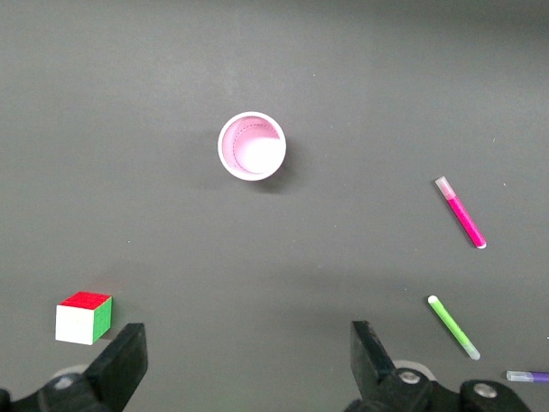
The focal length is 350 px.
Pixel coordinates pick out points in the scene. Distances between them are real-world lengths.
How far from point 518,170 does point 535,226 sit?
95 millimetres

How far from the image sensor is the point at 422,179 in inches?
21.90

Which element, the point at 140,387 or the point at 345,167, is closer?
the point at 345,167

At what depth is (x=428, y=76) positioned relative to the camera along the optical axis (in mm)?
539

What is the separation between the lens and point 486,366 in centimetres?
58.5

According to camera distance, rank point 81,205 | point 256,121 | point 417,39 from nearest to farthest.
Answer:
1. point 256,121
2. point 417,39
3. point 81,205

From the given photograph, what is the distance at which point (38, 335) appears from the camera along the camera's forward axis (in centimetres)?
61.2

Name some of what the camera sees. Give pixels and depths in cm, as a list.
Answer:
- pink cup [252, 145]: 55.5 cm
- pink marker [460, 213]: 55.0 cm

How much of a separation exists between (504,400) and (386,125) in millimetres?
503

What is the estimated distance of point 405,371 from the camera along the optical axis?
0.108 meters

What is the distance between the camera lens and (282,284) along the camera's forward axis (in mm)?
584

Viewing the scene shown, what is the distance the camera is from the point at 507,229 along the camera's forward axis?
1.836ft

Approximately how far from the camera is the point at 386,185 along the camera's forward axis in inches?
22.03

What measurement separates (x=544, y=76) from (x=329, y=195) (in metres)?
0.370

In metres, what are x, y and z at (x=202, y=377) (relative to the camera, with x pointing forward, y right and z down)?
(0.608, -0.127, 0.302)

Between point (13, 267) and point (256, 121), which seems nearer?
point (256, 121)

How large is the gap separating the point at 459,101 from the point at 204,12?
0.417 meters

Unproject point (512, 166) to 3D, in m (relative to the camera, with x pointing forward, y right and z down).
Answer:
(0.549, 0.374, -0.062)
